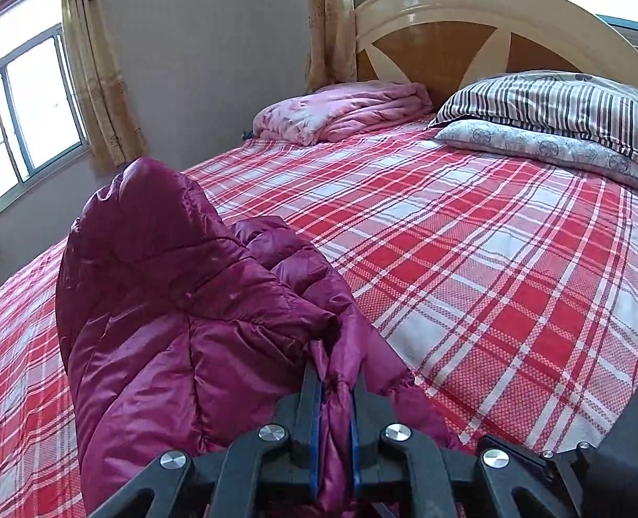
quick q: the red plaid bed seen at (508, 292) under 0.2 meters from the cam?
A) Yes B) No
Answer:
B
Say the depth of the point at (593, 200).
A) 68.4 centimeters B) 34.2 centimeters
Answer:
B
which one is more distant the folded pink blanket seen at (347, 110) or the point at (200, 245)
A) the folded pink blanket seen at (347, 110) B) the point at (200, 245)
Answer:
A
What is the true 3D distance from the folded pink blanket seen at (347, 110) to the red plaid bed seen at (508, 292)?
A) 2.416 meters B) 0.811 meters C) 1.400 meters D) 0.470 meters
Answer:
B
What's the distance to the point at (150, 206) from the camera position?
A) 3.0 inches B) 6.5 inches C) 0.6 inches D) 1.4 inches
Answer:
B
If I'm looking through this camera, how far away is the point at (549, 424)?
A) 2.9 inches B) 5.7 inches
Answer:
B
